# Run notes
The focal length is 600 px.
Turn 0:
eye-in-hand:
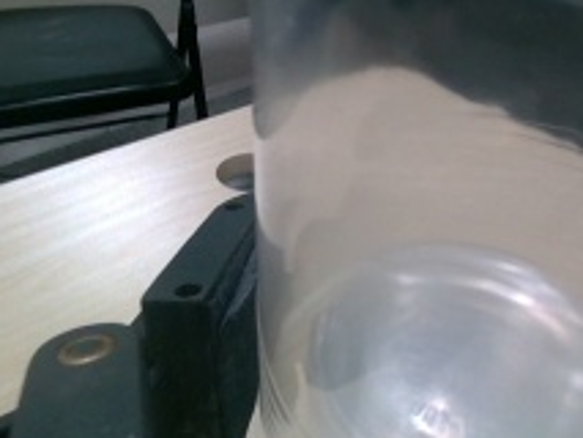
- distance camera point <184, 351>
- About 7.6 cm.
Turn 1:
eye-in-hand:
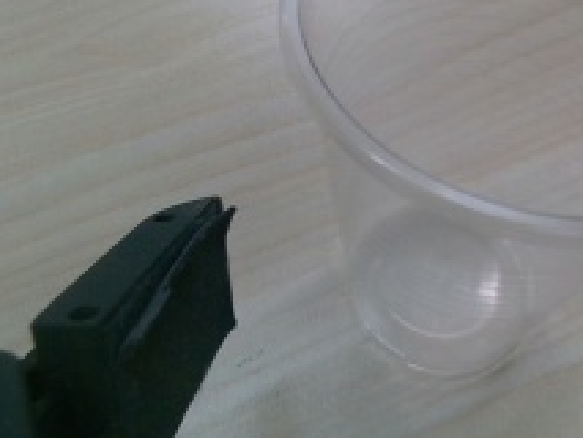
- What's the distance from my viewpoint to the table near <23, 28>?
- About 21.1 cm.
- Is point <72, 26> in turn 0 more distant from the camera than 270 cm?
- No.
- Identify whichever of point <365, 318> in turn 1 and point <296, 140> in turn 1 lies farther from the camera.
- Point <296, 140> in turn 1.
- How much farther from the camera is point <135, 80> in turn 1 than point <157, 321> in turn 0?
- 12.2 cm.
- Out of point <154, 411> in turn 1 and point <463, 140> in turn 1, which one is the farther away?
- Point <463, 140> in turn 1.
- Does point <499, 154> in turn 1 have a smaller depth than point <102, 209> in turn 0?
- Yes.
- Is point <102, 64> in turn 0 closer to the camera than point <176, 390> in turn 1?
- No.
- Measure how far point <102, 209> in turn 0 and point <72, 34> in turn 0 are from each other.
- About 89.4 cm.
